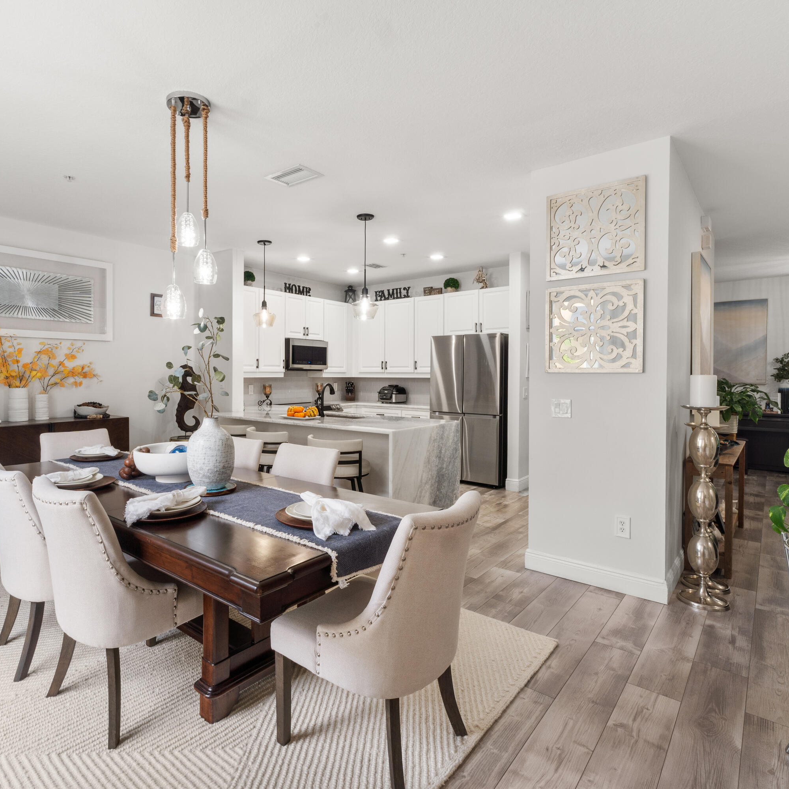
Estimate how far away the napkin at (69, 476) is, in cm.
260.7
